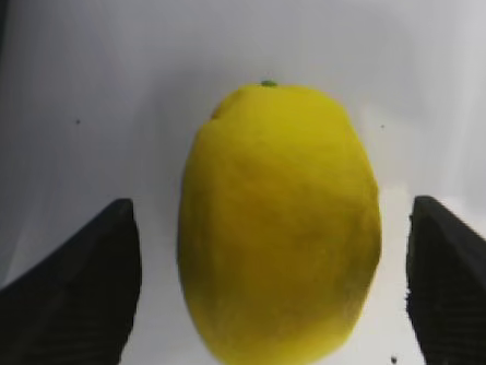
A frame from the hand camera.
how far from the lemon at pixel 279,230 are the gripper tips right now
A. 0.028 meters
B. 0.015 meters
B. 0.015 meters
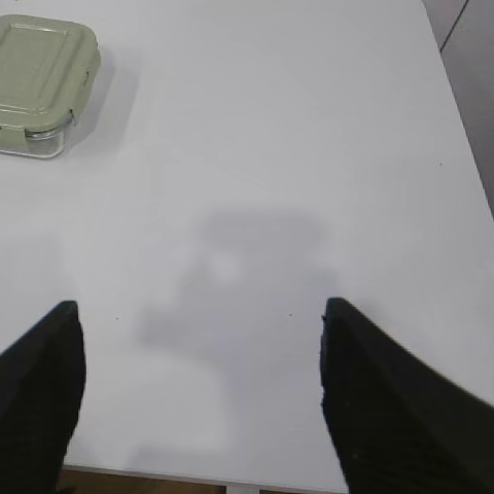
how far from the lunch box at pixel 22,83 are the gripper tips right now
A. 1.691 meters
B. 0.160 meters
C. 0.351 meters
D. 0.770 meters
C. 0.351 meters
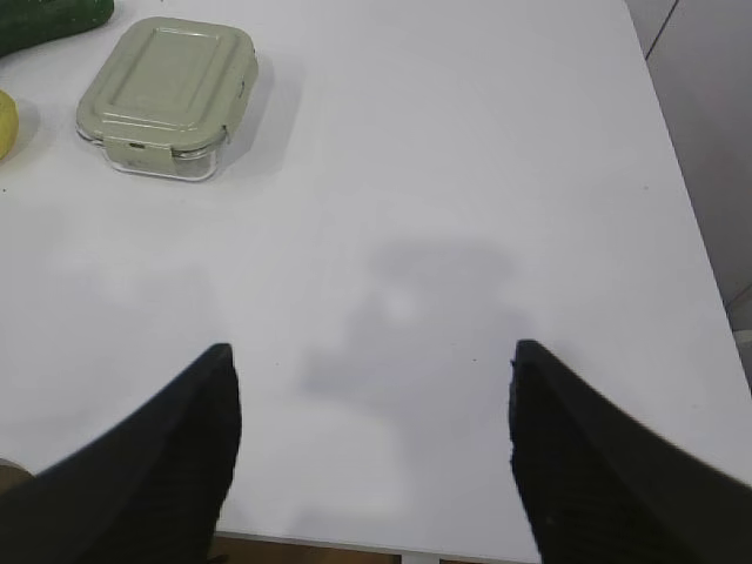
how far from the lunch box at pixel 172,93 are the gripper tips right now
A. 0.723 meters
B. 0.352 meters
C. 0.172 meters
B. 0.352 meters
